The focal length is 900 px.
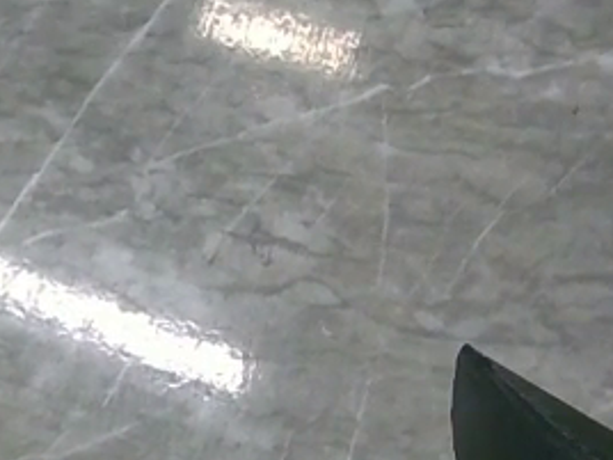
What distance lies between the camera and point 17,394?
0.349 m

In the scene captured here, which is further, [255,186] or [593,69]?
[255,186]

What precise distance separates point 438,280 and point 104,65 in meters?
0.148

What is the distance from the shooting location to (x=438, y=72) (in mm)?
311

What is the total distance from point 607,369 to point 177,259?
0.153 metres

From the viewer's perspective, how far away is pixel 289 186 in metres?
0.323

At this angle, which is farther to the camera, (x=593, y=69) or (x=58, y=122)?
(x=58, y=122)

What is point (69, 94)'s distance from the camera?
0.342 metres

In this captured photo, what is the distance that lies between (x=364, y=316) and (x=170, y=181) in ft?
0.286

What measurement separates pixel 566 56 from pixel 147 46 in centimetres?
14.7

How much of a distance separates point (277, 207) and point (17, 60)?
0.121 m

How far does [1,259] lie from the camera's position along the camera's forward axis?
35.0 centimetres

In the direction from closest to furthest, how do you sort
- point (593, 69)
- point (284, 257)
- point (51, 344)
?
point (593, 69), point (284, 257), point (51, 344)

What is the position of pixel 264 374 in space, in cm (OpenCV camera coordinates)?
(-1.6, 5.2, 32.6)

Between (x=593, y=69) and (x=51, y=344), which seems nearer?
(x=593, y=69)

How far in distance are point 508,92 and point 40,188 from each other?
17.7cm

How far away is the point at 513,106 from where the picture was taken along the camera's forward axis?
306mm

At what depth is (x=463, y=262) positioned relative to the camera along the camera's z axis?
12.22 inches

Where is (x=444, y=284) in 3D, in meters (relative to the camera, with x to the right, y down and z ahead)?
(0.046, 0.019, 0.312)

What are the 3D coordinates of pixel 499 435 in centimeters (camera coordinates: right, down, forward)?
(2.6, 2.8, 12.4)

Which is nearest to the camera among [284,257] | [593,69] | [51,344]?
[593,69]

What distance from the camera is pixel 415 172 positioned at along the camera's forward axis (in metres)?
0.314

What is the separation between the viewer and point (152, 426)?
0.336 m
